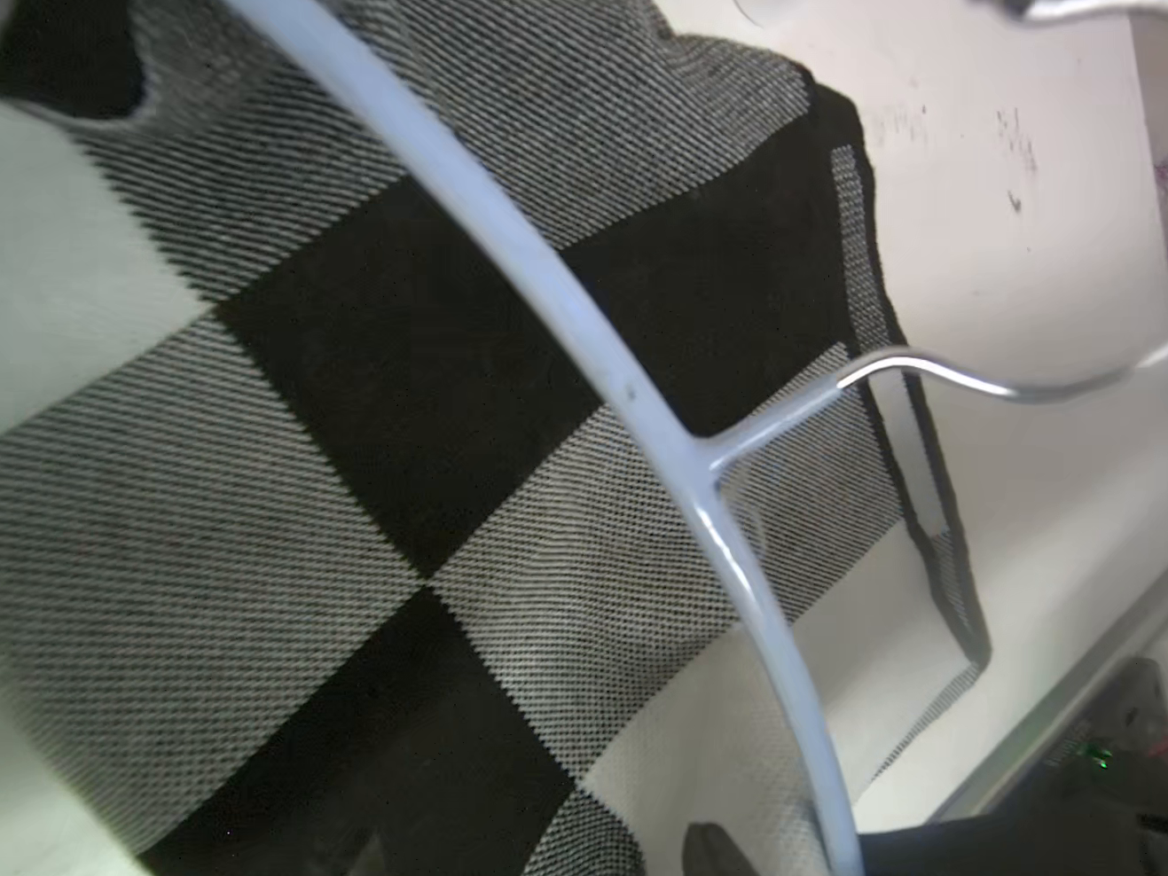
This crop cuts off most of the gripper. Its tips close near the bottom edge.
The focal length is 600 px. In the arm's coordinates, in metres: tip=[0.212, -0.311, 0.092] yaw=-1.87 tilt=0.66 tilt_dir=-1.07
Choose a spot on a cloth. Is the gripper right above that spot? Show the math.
Cloth: pixel (325, 583)
Where the gripper would land: (415, 716)
Error right in the picture ≈ -0.022 m
Error up in the picture ≈ 0.035 m
Picture right, in the arm's axes = (cos(yaw), sin(yaw)) = (cos(-1.87), sin(-1.87)) = (-0.295, -0.956)
Picture up, in the arm's axes = (-sin(yaw), cos(yaw)) = (0.956, -0.295)
Move = error right × picture right + error up × picture up = -0.022 × (-0.295, -0.956) + 0.035 × (0.956, -0.295) = (0.040, 0.011) m
Target = tip + move = (0.212, -0.311) + (0.040, 0.011) = (0.252, -0.300) m
Length of the move = √(0.040² + 0.011²) = 0.041 m
Lined up (within 0.02 m)? 0.041 ≥ 0.02, so no
